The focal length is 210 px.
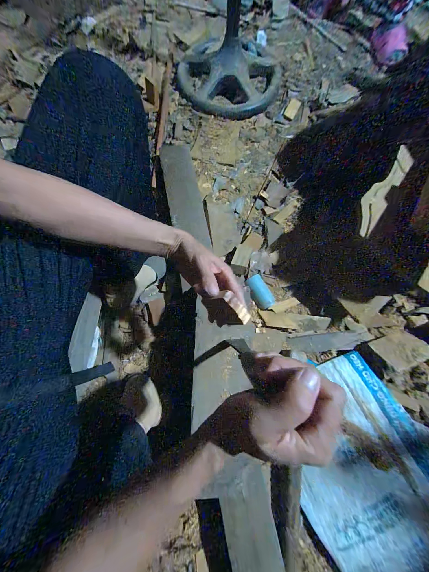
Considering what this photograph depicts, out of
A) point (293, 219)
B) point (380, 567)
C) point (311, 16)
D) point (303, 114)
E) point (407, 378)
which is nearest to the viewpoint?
point (380, 567)

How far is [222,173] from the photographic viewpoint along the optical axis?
68.7cm

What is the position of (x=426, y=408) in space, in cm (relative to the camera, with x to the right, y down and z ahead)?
(50.1, 29.0, 49.4)

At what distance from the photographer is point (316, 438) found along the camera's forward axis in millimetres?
145

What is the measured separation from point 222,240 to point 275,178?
0.314m

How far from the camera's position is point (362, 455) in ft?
1.512

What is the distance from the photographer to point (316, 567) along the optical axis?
16.16 inches

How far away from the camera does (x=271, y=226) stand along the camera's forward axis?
687 mm

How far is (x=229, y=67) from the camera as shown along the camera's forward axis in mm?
729

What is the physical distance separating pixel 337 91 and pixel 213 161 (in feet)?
1.931

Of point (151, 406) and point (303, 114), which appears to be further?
point (303, 114)

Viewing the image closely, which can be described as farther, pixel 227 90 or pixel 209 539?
pixel 227 90

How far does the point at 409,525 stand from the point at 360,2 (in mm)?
1654

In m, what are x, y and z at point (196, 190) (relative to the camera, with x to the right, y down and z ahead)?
(-0.057, -0.298, 0.651)

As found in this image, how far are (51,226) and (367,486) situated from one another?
0.734m

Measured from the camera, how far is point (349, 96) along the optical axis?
793 mm

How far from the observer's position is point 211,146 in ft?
2.305

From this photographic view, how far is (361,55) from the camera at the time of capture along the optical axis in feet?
2.856

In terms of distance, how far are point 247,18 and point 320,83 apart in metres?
0.392

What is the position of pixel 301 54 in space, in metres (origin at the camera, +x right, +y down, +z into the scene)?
(0.346, -0.925, 0.834)

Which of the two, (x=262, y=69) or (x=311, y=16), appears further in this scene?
(x=311, y=16)

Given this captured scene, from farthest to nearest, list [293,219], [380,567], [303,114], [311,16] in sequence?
[311,16], [303,114], [293,219], [380,567]

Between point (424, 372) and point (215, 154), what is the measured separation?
2.878 feet
